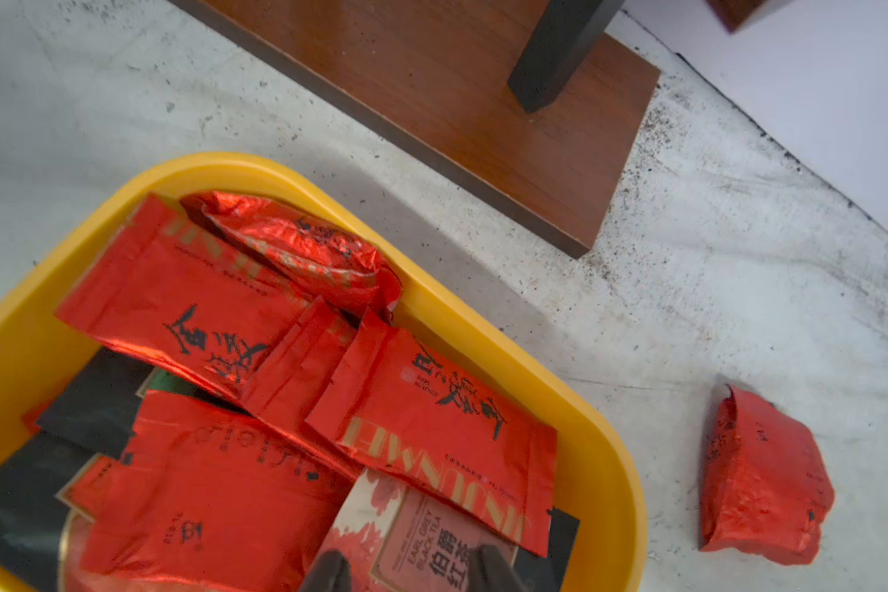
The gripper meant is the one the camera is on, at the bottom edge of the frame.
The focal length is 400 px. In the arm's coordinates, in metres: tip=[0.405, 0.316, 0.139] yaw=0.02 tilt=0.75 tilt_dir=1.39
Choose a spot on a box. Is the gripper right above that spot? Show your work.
Box: at (614, 487)
Going straight down, the gripper lands at: (383, 532)
Error right in the picture ≈ 0.101 m
Error up in the picture ≈ 0.014 m
Picture right, in the arm's axes = (cos(yaw), sin(yaw)) = (cos(0.02), sin(0.02)) = (1.000, 0.020)
Picture up, in the arm's axes = (-sin(yaw), cos(yaw)) = (-0.020, 1.000)
Move = error right · picture right + error up · picture up = 0.101 · (1.000, 0.020) + 0.014 · (-0.020, 1.000) = (0.101, 0.016) m
Goal = tip + move = (0.405, 0.316) + (0.101, 0.016) = (0.506, 0.332) m
Distance to move = √(0.101² + 0.016²) = 0.102 m
Lined up (within 0.02 m)? 0.102 ≥ 0.02, so no
